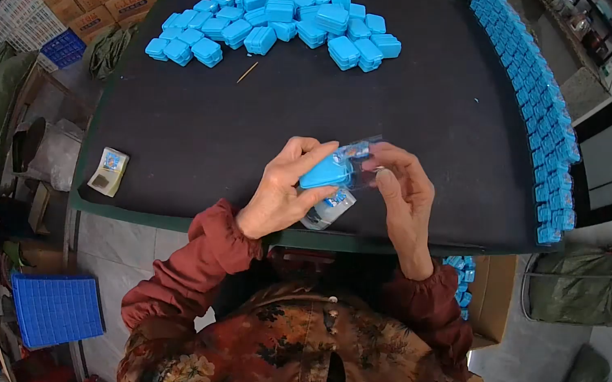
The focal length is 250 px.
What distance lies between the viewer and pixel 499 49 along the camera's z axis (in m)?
0.456

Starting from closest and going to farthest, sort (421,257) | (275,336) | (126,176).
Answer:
1. (275,336)
2. (421,257)
3. (126,176)

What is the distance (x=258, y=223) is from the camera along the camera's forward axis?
27.0 cm

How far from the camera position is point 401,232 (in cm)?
24.7

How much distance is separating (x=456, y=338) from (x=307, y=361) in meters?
0.222

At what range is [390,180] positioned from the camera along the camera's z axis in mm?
241

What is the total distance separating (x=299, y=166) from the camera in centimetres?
26.3

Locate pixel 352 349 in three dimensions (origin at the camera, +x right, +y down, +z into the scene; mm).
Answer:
(54, 178, 236)

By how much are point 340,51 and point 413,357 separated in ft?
1.597

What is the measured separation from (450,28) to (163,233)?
143.3 centimetres

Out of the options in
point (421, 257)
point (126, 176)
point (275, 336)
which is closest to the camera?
point (275, 336)

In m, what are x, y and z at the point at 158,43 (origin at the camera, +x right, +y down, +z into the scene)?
(-0.322, -0.331, 0.407)

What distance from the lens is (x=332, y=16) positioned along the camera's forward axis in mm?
427

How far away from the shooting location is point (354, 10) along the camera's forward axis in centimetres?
43.2

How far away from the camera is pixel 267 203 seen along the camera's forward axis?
0.867 ft

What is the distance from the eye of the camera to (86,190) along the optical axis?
35.0cm

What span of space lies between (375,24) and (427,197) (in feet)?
1.303

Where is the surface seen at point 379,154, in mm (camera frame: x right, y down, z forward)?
(79, -40, 258)

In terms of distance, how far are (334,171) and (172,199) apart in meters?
0.270

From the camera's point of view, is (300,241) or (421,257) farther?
(300,241)

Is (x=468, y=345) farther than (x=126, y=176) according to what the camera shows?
No

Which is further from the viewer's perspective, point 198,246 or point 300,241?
point 300,241

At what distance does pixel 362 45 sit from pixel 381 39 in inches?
2.03
